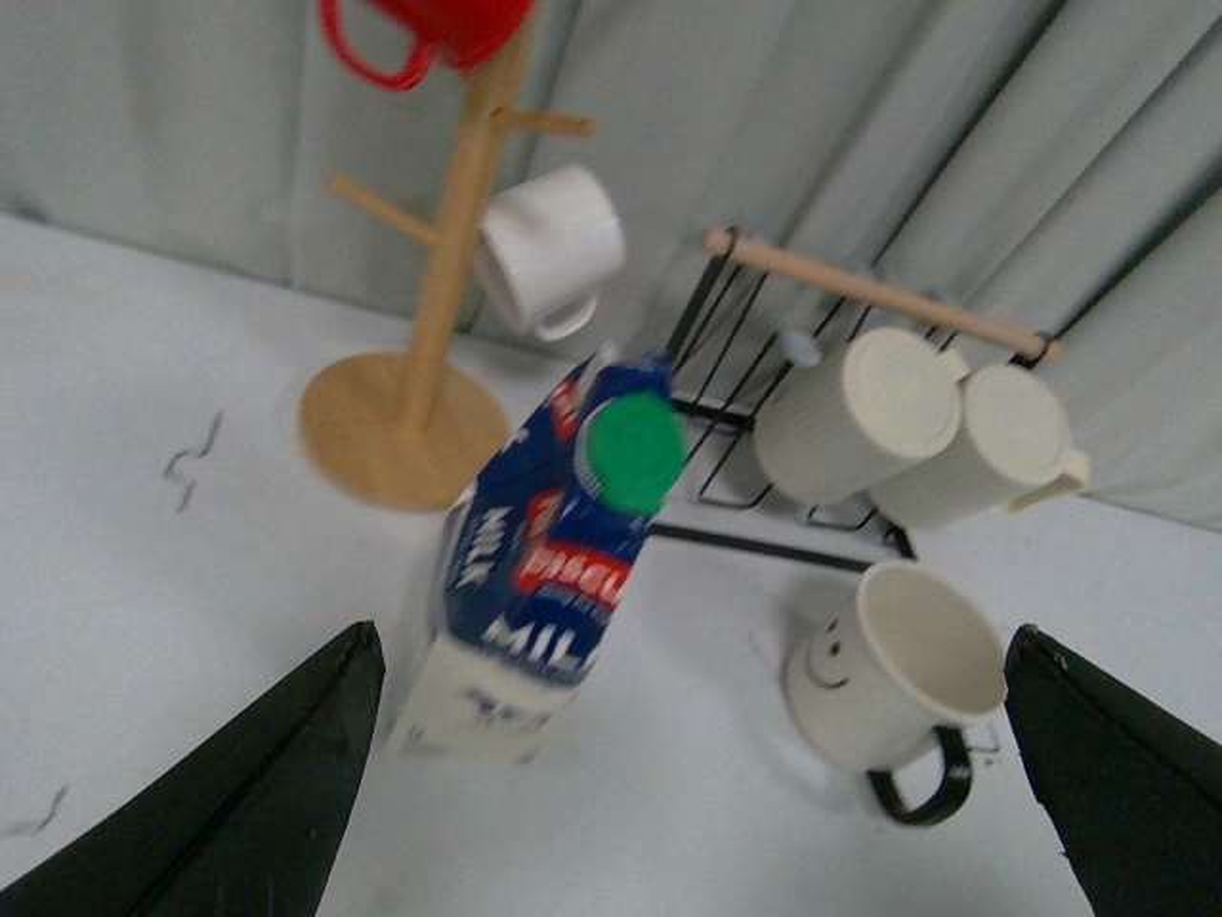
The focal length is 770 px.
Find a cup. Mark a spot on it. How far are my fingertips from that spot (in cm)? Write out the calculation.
Where the fingertips would meet: pixel (677, 631), depth ≈ 10.2 cm
Cup: pixel (875, 711), depth ≈ 37.3 cm
Ahead = object depth − fingertip depth = 37.3 − 10.2 = 27.1 cm
Right of the fingertips ≈ 12.1 cm
Down from the fingertips ≈ 9.7 cm
Distance = √(ahead² + right² + down²) = √(27.1² + 12.1² + 9.7²) = 31.2 cm
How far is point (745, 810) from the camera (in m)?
0.379
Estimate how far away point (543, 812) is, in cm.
34.4
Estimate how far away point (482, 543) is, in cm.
28.1
